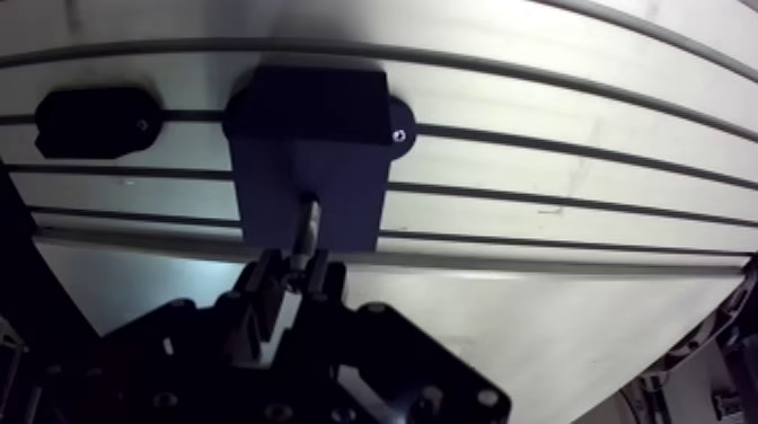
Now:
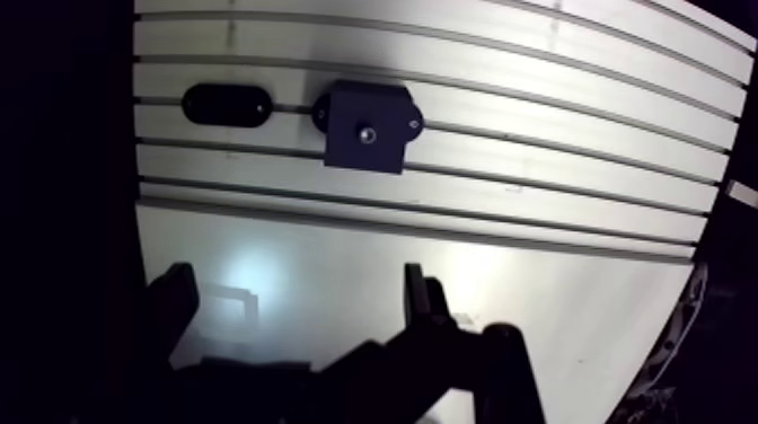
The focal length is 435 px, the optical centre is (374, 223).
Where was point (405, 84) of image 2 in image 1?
[382, 65]
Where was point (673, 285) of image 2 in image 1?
[716, 296]
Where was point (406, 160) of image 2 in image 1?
[391, 180]
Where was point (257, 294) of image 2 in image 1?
hidden
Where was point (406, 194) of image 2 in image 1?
[389, 220]
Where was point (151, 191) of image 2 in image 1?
[48, 221]
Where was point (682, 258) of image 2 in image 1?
[734, 269]
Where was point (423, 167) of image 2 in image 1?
[416, 187]
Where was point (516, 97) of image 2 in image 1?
[576, 87]
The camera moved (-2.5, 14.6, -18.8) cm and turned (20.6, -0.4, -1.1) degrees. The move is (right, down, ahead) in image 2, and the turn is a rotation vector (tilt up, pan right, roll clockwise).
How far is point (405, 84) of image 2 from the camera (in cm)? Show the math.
Same point in image 1: (382, 65)
Lens distortion: too large to triangulate
Estimated depth ≈ 43.9 cm
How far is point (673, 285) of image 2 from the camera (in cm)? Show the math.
Same point in image 1: (716, 296)
Lens distortion: too large to triangulate
Estimated depth ≈ 54.0 cm
